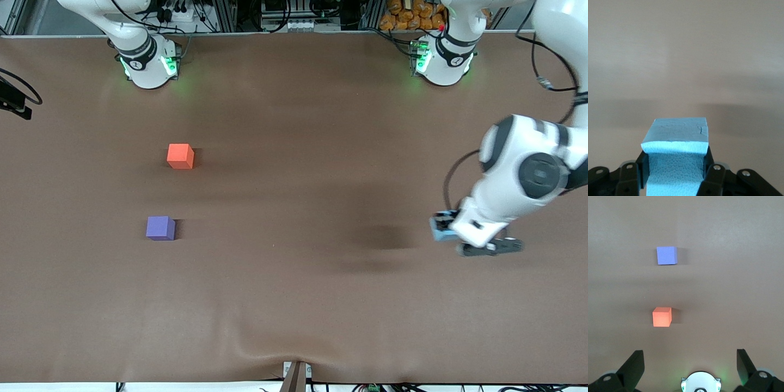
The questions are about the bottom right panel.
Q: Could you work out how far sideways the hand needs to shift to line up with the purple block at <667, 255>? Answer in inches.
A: 4.0 in to the left, more or less.
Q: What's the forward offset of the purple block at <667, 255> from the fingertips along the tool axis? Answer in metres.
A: Estimated 0.404 m.
